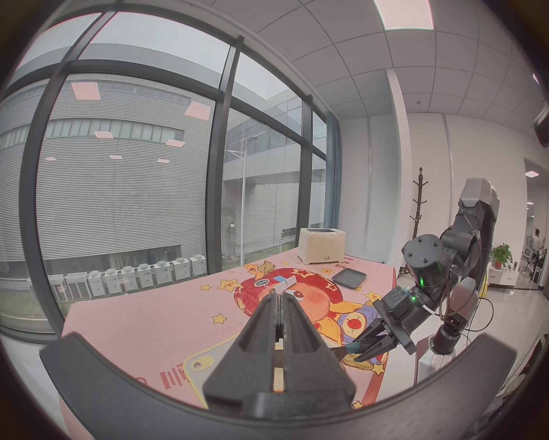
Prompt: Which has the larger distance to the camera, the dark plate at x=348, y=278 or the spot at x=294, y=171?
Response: The spot at x=294, y=171 is farther.

